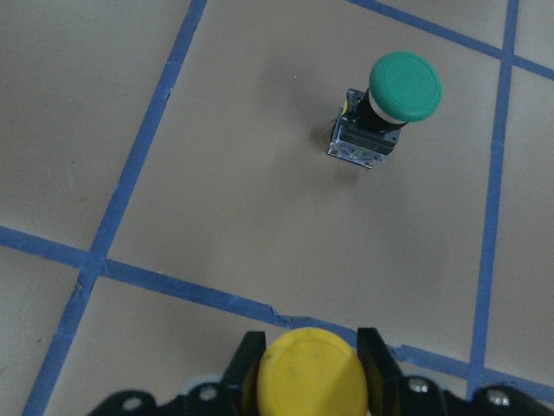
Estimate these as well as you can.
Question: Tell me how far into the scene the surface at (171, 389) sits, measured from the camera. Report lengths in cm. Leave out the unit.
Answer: 21.8

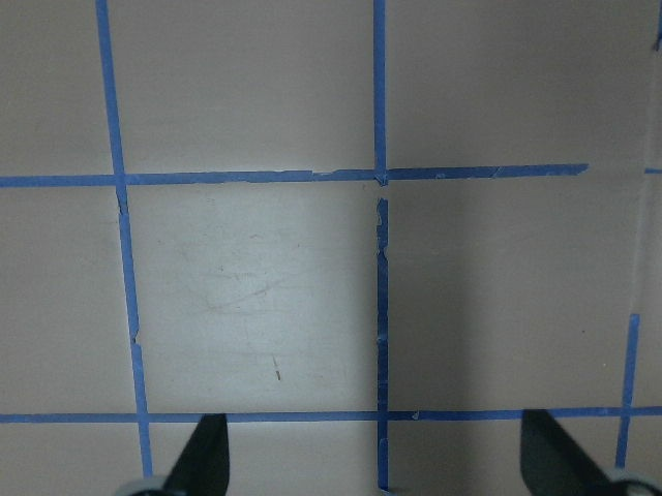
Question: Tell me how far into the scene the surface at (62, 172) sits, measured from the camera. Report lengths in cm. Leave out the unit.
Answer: 44.1

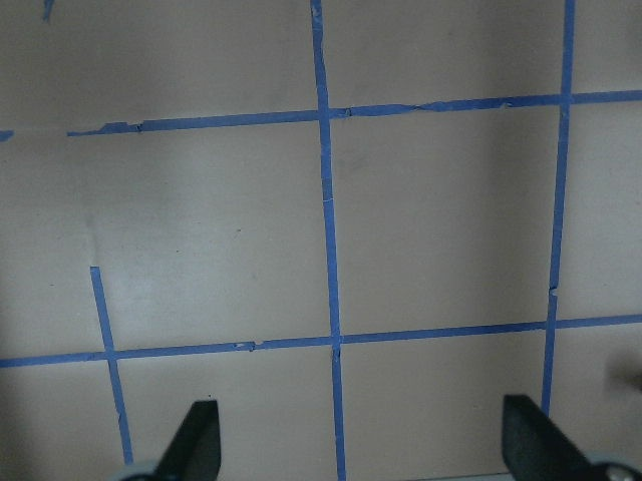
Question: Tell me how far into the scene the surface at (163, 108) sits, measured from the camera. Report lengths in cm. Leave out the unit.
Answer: 44.8

